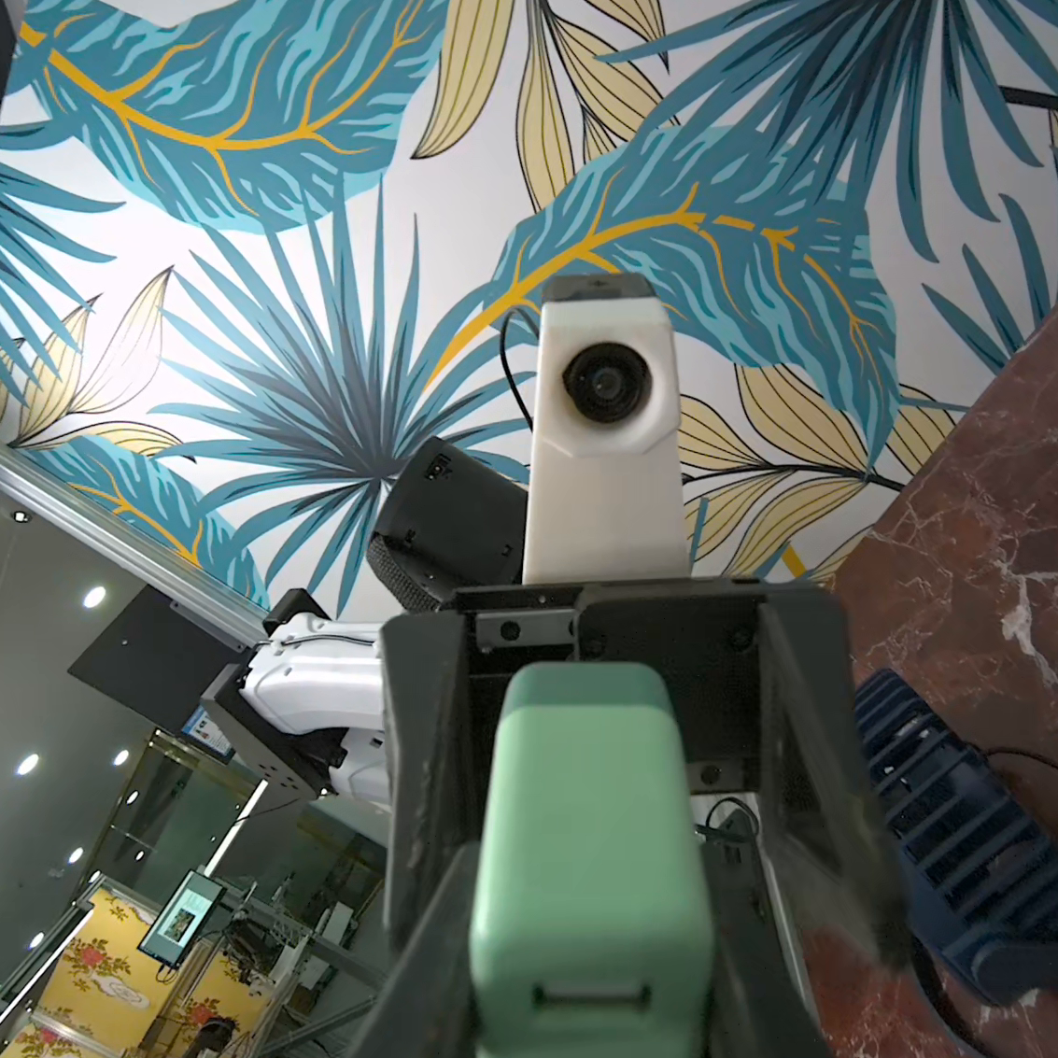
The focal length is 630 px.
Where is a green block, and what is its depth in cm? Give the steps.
Pixel: (592, 921)
Opposite edges: (479, 874), (703, 874)
Size in pixels = 703 − 479 = 224 px
True size ≈ 2.4 cm
Depth = focal length × true size / size in pixels = 630 × 2.4 / 224 = 6.8 cm
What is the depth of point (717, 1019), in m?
0.07
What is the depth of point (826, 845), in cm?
12.4
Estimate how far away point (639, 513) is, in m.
0.17
